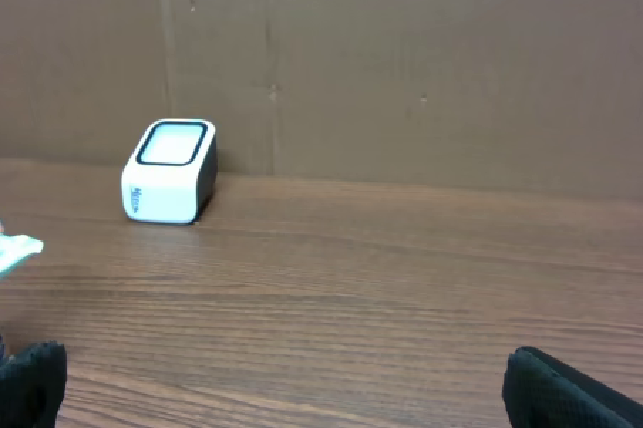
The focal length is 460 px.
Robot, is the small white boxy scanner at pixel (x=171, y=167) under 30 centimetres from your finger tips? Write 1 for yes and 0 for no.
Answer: 0
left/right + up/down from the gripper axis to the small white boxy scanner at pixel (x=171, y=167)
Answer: 13.2 centimetres left; 11.3 centimetres down
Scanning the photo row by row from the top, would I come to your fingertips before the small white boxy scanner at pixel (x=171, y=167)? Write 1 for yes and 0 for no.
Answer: 0
